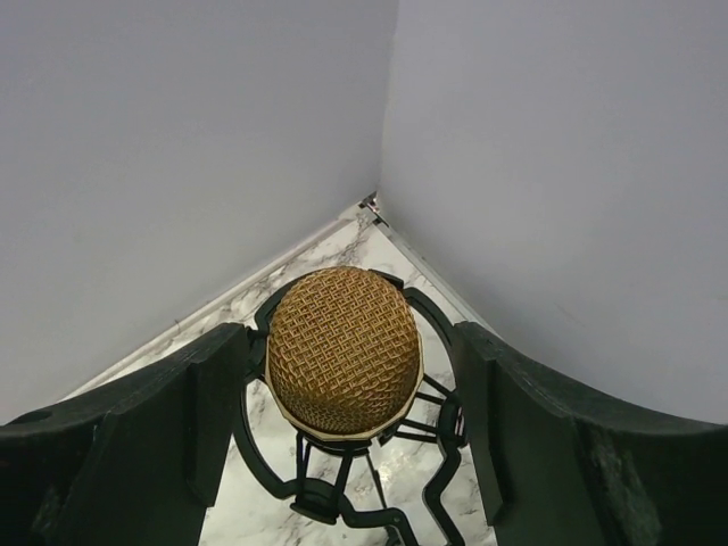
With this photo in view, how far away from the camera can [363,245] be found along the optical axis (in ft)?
1.72

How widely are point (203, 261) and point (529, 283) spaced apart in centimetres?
31.5

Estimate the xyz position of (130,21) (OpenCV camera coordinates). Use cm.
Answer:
(-12.5, -13.5, 23.4)

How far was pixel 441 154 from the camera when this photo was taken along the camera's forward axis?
42.1 cm

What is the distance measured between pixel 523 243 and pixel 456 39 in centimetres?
18.0

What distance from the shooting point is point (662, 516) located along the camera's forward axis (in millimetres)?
51

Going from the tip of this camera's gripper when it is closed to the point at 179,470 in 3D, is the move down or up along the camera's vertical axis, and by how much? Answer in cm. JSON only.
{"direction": "down", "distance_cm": 2.3}

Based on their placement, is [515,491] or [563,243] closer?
[515,491]

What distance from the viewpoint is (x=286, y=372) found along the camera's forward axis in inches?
4.56

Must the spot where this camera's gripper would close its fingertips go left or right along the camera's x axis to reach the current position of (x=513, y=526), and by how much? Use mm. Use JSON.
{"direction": "right", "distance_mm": 37}

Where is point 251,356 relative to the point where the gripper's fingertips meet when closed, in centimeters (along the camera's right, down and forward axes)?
(-4.0, 1.3, 2.9)

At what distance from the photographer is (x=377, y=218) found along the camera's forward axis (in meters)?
0.55

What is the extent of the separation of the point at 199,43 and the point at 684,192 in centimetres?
30.5

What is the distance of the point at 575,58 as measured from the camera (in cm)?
26.9

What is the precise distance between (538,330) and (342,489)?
0.35 metres

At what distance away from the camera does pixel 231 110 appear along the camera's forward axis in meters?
0.32

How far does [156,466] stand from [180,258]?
0.34m

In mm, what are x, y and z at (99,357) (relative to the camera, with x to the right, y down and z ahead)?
(-259, 80, 428)

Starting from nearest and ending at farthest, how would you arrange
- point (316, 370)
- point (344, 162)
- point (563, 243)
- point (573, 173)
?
point (316, 370)
point (573, 173)
point (563, 243)
point (344, 162)

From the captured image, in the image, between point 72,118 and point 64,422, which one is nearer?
point 64,422

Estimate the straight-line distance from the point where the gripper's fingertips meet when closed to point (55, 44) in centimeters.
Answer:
21.3

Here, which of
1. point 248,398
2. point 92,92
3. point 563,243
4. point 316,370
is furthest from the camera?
point 248,398

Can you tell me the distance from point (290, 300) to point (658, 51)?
0.24 metres

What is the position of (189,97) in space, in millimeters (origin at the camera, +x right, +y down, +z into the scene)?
(-116, -117, 291)

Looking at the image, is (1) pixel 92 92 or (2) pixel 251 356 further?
(1) pixel 92 92

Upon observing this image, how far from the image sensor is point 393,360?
0.12m

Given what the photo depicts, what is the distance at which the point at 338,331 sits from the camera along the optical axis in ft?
0.38
